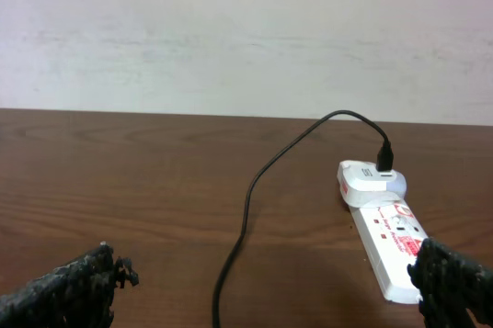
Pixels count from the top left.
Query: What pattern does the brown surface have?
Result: A wood grain pattern
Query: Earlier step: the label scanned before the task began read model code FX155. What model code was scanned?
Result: FX155
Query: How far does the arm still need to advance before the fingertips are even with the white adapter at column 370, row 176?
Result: 232 millimetres
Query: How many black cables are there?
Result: There is one black cable.
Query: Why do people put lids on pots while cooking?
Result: A lid traps heat and steam, so the food cooks faster.
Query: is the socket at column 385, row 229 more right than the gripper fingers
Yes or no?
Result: yes
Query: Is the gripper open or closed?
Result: Open
